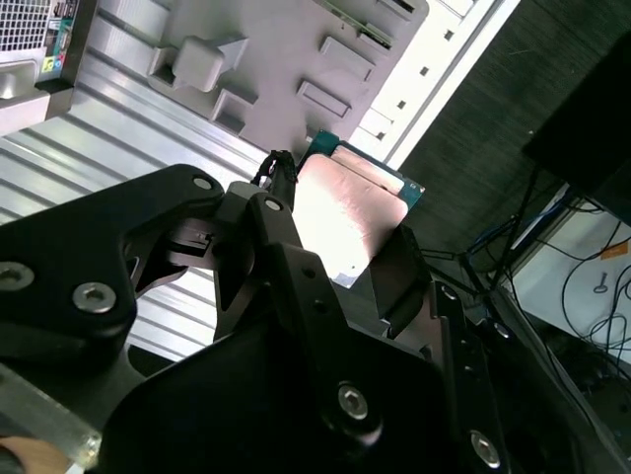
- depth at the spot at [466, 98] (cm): 121
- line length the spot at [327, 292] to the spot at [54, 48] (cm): 42
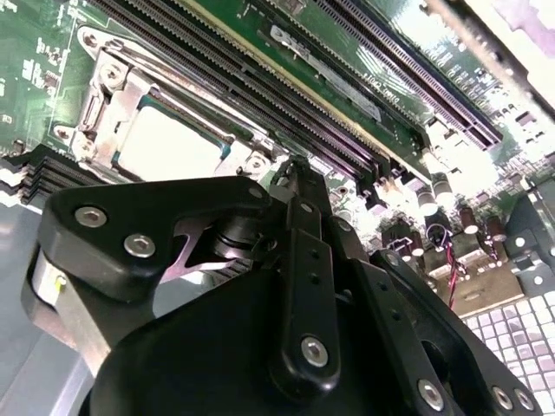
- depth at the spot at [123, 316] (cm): 7
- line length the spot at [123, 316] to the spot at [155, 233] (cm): 2
